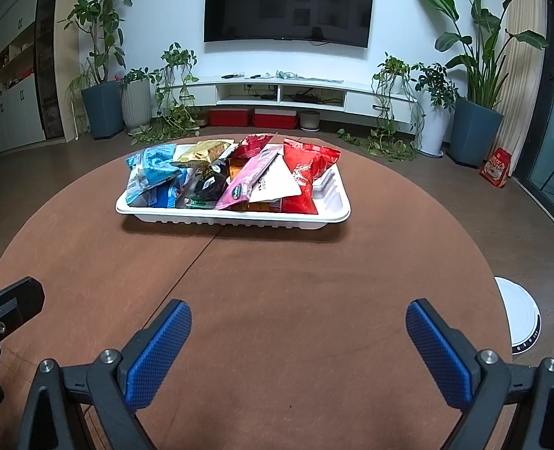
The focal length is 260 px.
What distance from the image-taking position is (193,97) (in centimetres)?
196.0

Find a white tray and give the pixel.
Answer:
(335, 210)

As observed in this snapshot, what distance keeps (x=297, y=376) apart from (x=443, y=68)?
2.94 metres

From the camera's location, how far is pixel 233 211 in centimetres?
29.4

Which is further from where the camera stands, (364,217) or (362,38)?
(362,38)

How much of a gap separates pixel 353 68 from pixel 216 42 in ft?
4.43

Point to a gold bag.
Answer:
(203, 152)

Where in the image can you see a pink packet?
(250, 177)

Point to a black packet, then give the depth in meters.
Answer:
(209,185), 0.297 meters

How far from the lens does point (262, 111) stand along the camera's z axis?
7.126ft

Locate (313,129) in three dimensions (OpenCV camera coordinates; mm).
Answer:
(319, -861, 2222)

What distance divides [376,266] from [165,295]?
0.21m

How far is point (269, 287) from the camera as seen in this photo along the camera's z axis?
0.23 m

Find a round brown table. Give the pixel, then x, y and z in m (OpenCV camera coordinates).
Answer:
(306, 271), at (0.028, 0.045, 0.250)

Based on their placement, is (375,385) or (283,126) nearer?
(375,385)

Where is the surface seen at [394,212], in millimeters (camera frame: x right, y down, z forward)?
(161, -18, 333)

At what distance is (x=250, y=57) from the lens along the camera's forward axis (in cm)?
212.3

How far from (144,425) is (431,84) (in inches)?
106.98

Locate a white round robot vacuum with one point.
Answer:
(518, 319)

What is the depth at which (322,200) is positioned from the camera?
0.35 meters

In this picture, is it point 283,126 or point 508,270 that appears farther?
point 283,126

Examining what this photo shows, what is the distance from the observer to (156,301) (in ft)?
0.70

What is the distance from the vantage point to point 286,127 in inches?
87.51
